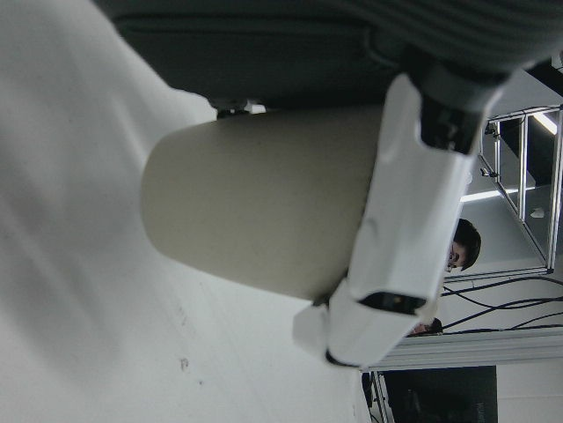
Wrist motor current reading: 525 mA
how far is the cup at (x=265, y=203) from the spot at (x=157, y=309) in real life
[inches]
5.1 in
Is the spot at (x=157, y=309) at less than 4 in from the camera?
No
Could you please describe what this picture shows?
A black and white robot gripper is by a beige cup over a pale surface, with a metal frame, black cables and part of a person's head in the background.
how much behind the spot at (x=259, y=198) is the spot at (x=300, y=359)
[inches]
13.5 in
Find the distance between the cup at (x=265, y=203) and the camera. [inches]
4.4 in
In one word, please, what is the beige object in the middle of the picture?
Cup
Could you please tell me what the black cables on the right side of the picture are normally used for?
Cables are normally used to carry electrical power or data.
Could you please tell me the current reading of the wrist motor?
The wrist motor current is 525 mA.
